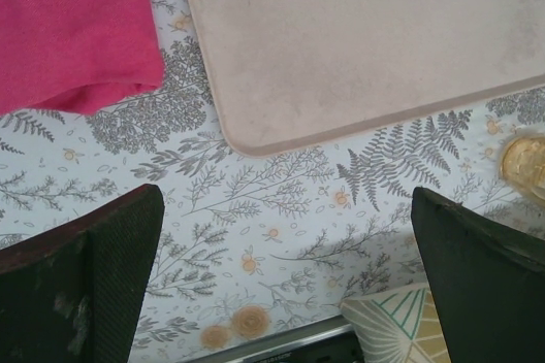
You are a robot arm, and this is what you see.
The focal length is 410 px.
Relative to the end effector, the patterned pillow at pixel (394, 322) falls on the right.
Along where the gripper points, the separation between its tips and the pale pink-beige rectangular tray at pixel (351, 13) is 26 cm.
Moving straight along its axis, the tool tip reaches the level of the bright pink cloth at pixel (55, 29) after 18 cm.
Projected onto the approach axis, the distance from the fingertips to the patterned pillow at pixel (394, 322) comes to 3 cm.
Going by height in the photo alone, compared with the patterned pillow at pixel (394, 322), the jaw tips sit higher.
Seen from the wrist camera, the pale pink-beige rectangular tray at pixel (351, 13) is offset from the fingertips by 6 cm to the right.
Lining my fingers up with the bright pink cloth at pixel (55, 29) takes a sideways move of 18 cm to the left.
